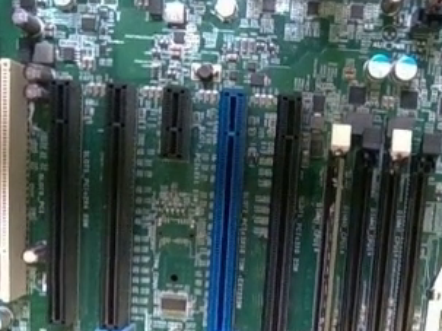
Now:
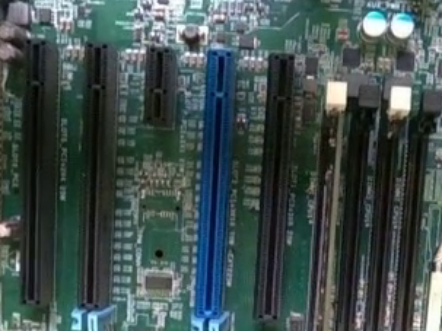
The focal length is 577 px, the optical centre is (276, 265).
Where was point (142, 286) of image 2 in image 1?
[158, 307]
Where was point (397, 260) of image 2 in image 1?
[397, 287]
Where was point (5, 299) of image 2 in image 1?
[33, 316]
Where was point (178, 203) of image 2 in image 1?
[192, 231]
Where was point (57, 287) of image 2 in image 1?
[80, 307]
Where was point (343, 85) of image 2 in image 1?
[348, 128]
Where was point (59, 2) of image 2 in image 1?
[81, 41]
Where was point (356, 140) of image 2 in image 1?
[360, 175]
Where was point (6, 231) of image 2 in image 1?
[34, 257]
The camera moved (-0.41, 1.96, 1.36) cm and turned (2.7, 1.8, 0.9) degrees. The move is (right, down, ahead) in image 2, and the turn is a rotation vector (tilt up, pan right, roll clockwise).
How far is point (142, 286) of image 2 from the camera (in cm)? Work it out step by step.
Same point in image 1: (158, 307)
Lens distortion: small
Corrected for the turn = (158, 307) rotated by (-2.7, -1.8, -0.9) degrees = (139, 337)
Parallax in y = 337 - 286 = 51 px
Pixels from centre = 337 - 265 = 72 px
Depth = (focal length * move down - pixels from centre * move ahead) / parallax = (577 * 1.96 - 72 * 1.36) / 51 = (1130.92 - 97.92) / 51 = 1033 / 51 = 20.3 cm
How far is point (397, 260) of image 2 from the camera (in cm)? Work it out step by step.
Same point in image 1: (397, 287)
Lens distortion: small
Corrected for the turn = (397, 287) rotated by (-2.7, -1.8, -0.9) degrees = (379, 312)
Parallax in y = 312 - 260 = 52 px
Pixels from centre = 312 - 265 = 47 px
Depth = (focal length * move down - pixels from centre * move ahead) / parallax = (577 * 1.96 - 47 * 1.36) / 52 = (1130.92 - 63.92) / 52 = 1067 / 52 = 20.5 cm
